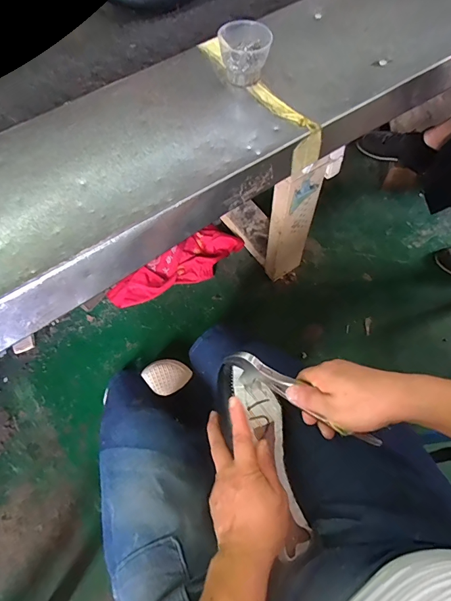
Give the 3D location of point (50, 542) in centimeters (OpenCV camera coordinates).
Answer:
(-40.3, 55.6, 87.6)

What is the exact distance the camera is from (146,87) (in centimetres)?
48.7

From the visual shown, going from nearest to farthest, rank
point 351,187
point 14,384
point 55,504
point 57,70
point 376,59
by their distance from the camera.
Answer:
1. point 376,59
2. point 57,70
3. point 55,504
4. point 14,384
5. point 351,187

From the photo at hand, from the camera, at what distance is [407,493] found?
41.6 centimetres

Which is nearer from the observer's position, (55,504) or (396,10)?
(396,10)

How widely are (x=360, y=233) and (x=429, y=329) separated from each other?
0.35 metres

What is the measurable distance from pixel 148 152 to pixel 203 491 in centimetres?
40.0

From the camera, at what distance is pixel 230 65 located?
1.554ft

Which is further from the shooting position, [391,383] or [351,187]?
[351,187]

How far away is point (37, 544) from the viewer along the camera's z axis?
875mm

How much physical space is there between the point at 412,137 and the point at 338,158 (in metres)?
0.51

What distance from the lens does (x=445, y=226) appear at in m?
1.21

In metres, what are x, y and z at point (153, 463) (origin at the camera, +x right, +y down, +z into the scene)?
(-0.087, 0.196, 0.459)

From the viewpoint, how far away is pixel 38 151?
0.45 metres

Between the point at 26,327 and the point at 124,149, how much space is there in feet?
0.75

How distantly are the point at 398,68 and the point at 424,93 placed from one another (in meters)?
0.08

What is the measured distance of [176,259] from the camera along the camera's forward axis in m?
1.16

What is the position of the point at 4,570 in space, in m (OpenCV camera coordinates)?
(-0.499, 0.608, 0.858)

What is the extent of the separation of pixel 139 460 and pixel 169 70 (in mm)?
497

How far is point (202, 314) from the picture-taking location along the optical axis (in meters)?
1.11

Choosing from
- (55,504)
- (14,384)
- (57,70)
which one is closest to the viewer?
(57,70)

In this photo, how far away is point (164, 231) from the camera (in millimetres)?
422

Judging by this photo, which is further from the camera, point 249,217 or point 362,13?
point 249,217
